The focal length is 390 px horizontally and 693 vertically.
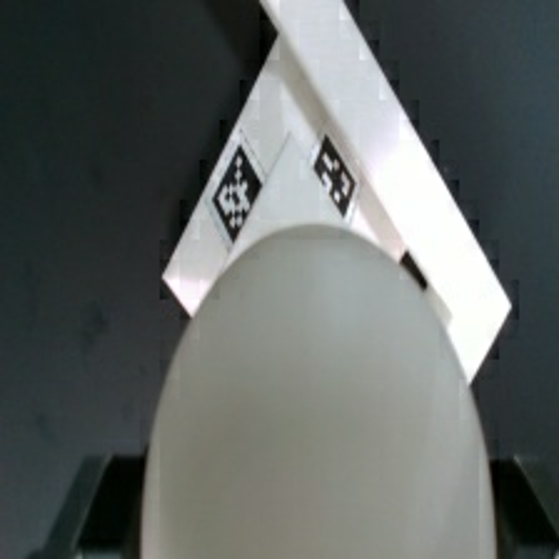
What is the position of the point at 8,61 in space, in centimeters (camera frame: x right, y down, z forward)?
(-12.8, -5.6, 18.3)

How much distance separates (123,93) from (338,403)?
0.523ft

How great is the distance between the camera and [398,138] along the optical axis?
16.8cm

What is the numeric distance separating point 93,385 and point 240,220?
0.10 m

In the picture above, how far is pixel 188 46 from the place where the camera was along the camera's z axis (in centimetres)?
18.5

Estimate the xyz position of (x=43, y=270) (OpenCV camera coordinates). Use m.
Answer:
(-0.120, -0.001, 0.198)

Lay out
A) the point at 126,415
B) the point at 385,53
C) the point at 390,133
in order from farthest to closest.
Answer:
the point at 126,415 → the point at 385,53 → the point at 390,133

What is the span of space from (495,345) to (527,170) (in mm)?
54

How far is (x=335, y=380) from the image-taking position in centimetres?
6.7

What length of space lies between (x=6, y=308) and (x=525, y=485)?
225 mm

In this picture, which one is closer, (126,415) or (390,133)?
(390,133)

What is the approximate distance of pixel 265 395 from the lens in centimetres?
6.7

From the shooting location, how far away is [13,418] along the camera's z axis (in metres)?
0.21

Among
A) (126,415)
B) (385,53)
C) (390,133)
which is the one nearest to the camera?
(390,133)

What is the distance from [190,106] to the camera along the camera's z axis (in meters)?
0.19

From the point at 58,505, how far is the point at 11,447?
0.03m

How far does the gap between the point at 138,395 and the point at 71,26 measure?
0.349ft

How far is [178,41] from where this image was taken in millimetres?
185

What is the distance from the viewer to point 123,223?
0.20 m

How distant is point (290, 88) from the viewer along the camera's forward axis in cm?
17.8

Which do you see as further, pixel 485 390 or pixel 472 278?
pixel 485 390

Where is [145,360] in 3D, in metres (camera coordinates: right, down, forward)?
(-0.072, 0.025, 0.208)

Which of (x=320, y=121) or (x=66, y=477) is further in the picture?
(x=66, y=477)
